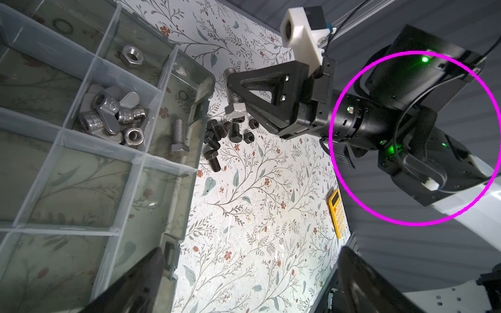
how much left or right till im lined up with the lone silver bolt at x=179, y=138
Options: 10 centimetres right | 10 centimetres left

10 centimetres left

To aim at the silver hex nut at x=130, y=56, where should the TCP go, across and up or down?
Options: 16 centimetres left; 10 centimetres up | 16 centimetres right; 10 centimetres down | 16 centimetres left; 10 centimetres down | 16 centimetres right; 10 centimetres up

16 centimetres left; 10 centimetres up

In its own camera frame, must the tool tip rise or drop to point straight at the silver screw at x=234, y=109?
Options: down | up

up

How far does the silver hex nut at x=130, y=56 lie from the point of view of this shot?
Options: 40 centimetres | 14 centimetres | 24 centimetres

24 centimetres

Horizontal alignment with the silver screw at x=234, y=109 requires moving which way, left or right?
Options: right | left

left

